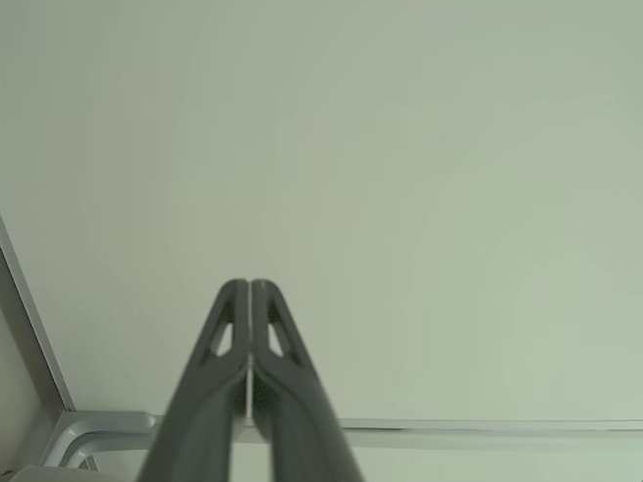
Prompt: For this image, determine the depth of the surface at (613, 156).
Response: Approx. 0.639 m

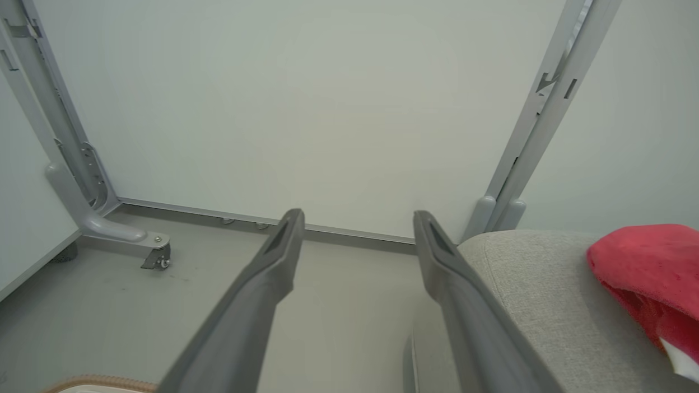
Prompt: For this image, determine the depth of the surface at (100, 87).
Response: Approx. 0.559 m

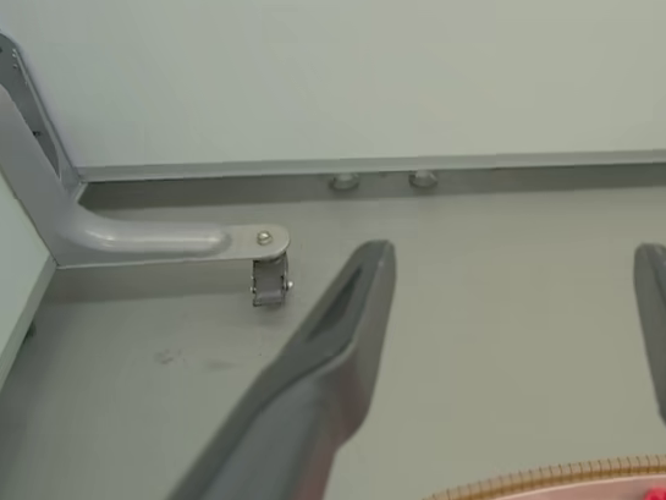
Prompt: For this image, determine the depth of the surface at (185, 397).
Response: Approx. 0.604 m

